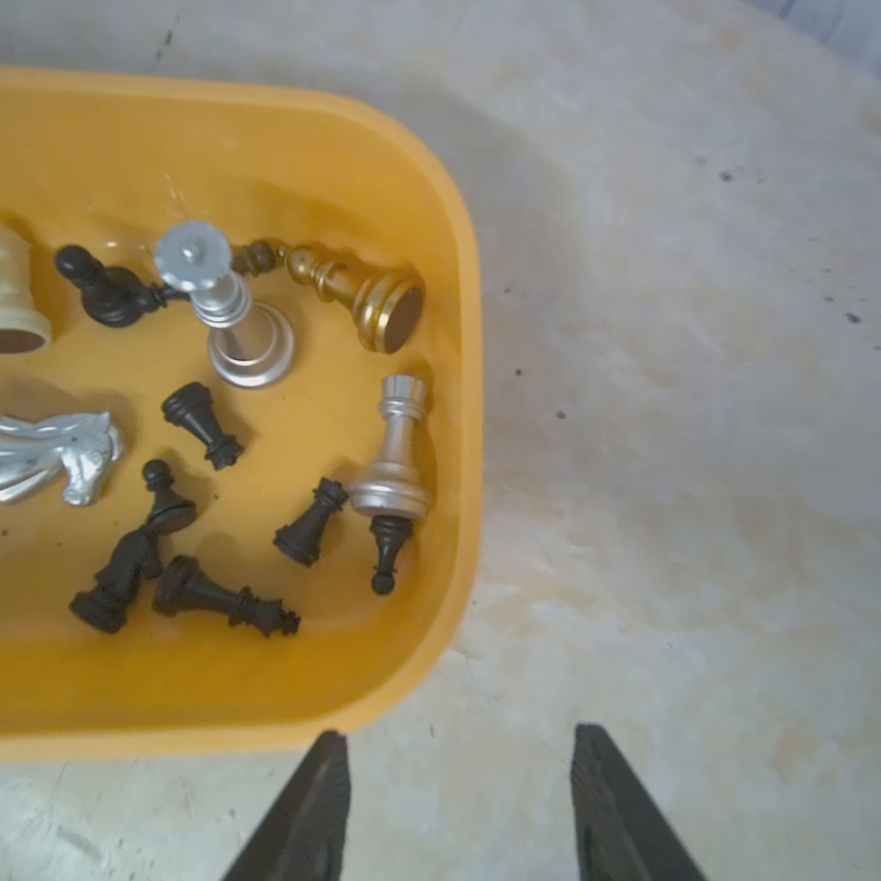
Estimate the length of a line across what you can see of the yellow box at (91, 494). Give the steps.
Actual size ≈ 16.4 cm
Opposite edges: (91, 75), (91, 755)
Apparent size = 755 - 75 = 680 px
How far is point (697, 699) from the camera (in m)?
0.206
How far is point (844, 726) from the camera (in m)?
0.210
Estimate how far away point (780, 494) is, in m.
0.221
